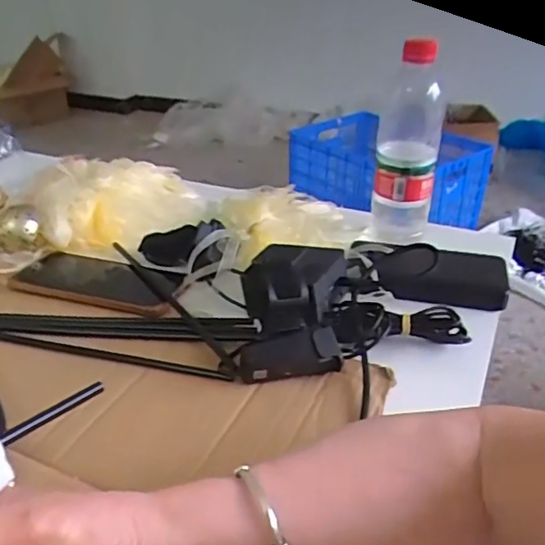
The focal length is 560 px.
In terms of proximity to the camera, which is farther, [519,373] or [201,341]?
[519,373]

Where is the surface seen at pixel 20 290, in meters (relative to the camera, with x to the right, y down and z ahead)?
(-0.251, 0.018, 0.555)

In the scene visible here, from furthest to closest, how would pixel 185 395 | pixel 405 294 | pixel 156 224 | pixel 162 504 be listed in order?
pixel 156 224, pixel 405 294, pixel 185 395, pixel 162 504

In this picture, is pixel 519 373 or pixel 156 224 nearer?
pixel 156 224

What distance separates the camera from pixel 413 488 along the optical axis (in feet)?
0.965

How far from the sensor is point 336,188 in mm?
2398

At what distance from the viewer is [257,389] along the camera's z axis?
43.1 cm

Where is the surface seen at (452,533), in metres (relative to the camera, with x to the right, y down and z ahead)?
(0.095, 0.137, 0.293)

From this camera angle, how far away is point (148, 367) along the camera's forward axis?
1.491 ft

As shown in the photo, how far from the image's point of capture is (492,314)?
531 millimetres

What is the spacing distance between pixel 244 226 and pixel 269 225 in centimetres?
3.2

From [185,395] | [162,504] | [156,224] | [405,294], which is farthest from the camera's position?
[156,224]

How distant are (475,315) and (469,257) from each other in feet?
0.240

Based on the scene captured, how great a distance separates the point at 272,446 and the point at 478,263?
30.6 centimetres

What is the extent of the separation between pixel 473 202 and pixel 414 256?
1.918m

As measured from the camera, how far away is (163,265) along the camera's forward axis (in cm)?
60.4

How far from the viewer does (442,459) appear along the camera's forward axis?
29.7 cm

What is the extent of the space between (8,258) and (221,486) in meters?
0.452

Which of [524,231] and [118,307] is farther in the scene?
[524,231]

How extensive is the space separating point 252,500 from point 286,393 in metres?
0.149

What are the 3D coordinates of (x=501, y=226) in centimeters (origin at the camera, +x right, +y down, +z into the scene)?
(99.2, -19.7, 241.1)

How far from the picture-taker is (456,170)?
204.2 centimetres

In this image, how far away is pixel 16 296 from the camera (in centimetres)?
54.6
